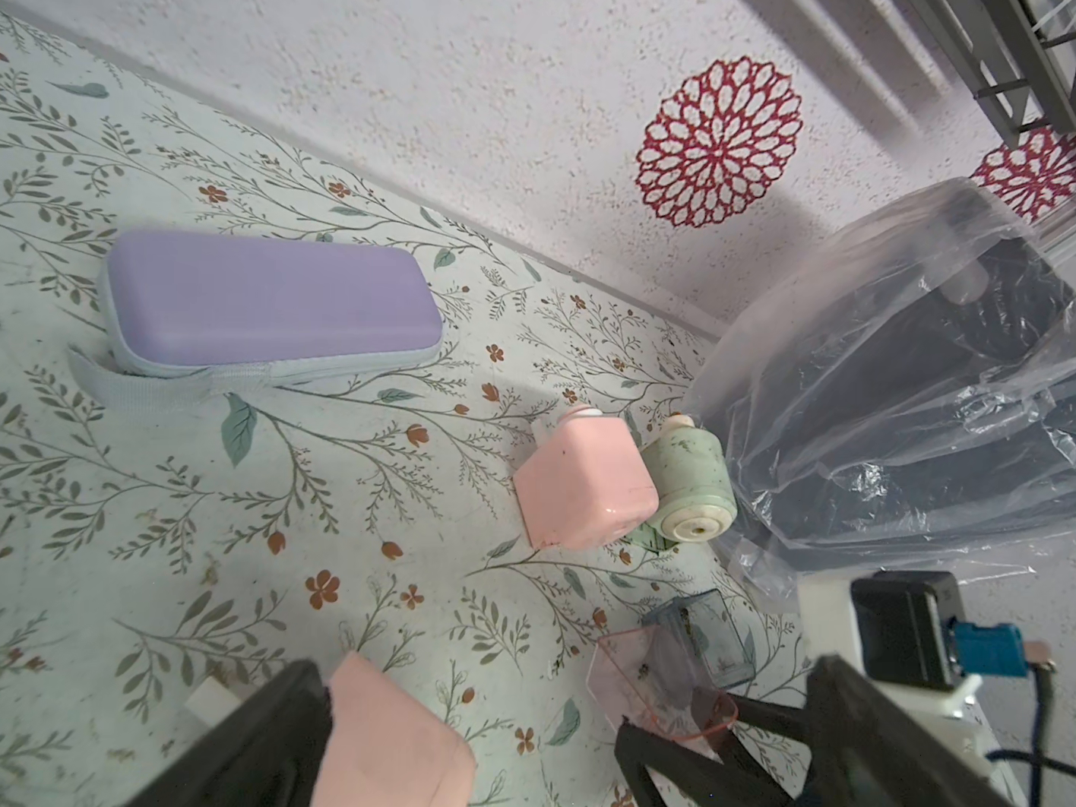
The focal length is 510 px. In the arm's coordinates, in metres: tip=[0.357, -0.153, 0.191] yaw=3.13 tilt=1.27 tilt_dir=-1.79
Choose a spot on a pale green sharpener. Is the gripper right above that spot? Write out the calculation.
Pale green sharpener: at (683, 458)
Going straight down, the gripper lands at: (392, 766)
Gap right in the image ≈ 0.159 m
Gap up in the image ≈ 0.177 m
Image right, in the arm's axes = (cos(yaw), sin(yaw)) = (cos(3.13), sin(3.13)) = (-1.000, 0.012)
Image up, in the arm's axes = (-sin(yaw), cos(yaw)) = (-0.012, -1.000)
Move = gap right × image right + gap up × image up = 0.159 × (-1.000, 0.012) + 0.177 × (-0.012, -1.000) = (-0.161, -0.175) m
Target = tip + move = (0.357, -0.153) + (-0.161, -0.175) = (0.196, -0.328) m
Distance to move = √((-0.161)² + (-0.175)²) = 0.238 m
Lined up (within 0.02 m)? 0.238 ≥ 0.02, so no
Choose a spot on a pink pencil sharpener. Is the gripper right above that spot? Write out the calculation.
Pink pencil sharpener: at (587, 489)
Going straight down, the gripper lands at: (392, 766)
Gap right in the image ≈ 0.084 m
Gap up in the image ≈ 0.132 m
Image right, in the arm's axes = (cos(yaw), sin(yaw)) = (cos(3.13), sin(3.13)) = (-1.000, 0.012)
Image up, in the arm's axes = (-sin(yaw), cos(yaw)) = (-0.012, -1.000)
Move = gap right × image right + gap up × image up = 0.084 × (-1.000, 0.012) + 0.132 × (-0.012, -1.000) = (-0.086, -0.131) m
Target = tip + move = (0.357, -0.153) + (-0.086, -0.131) = (0.271, -0.284) m
Distance to move = √((-0.086)² + (-0.131)²) = 0.157 m
Lined up (within 0.02 m)? 0.157 ≥ 0.02, so no
